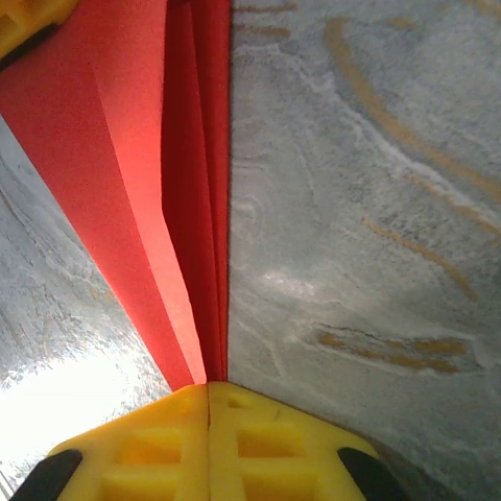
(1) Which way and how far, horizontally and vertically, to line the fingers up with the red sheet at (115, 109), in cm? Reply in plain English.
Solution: 2.2 centimeters to the left and 6.1 centimeters up.
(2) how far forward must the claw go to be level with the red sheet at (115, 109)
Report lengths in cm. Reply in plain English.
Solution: I'd say 3.0 centimeters.
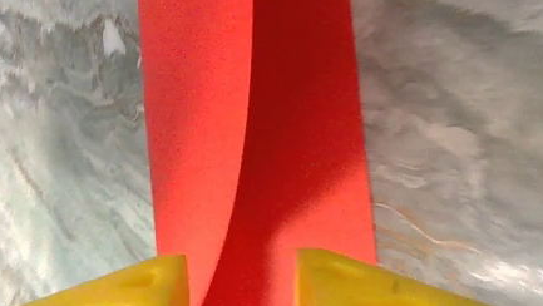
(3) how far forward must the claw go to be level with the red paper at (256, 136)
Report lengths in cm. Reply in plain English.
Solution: I'd say 6.9 centimeters.
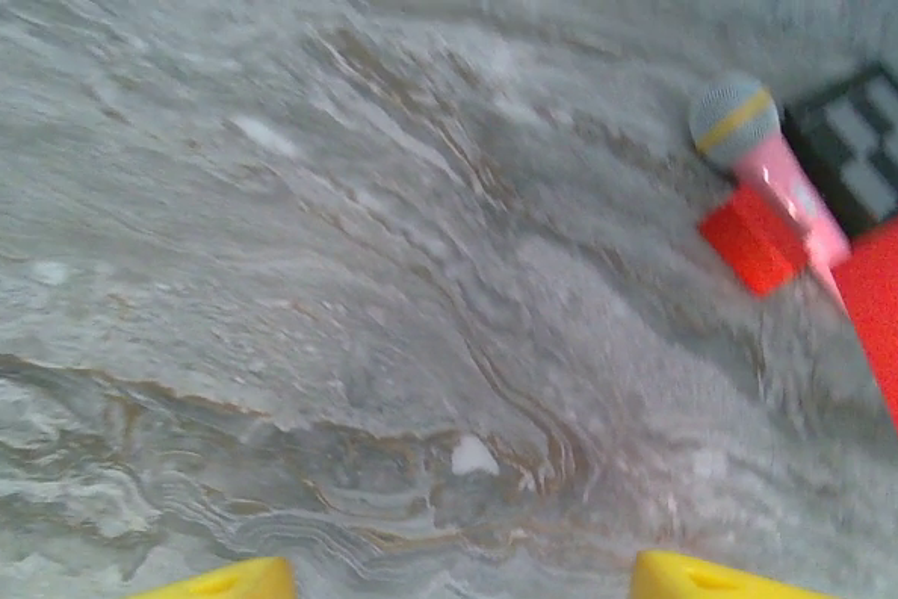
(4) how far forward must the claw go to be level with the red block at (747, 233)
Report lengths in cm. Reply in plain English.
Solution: I'd say 28.8 centimeters.
